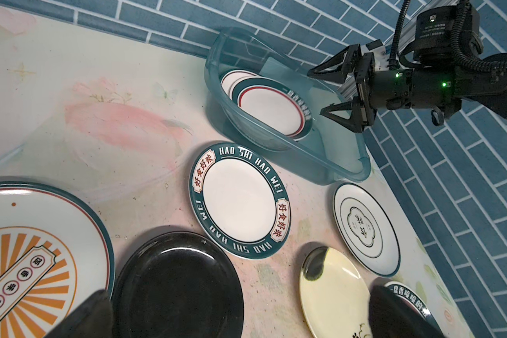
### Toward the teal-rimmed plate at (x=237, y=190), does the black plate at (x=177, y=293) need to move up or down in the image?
up

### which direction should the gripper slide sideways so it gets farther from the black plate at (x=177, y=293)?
right

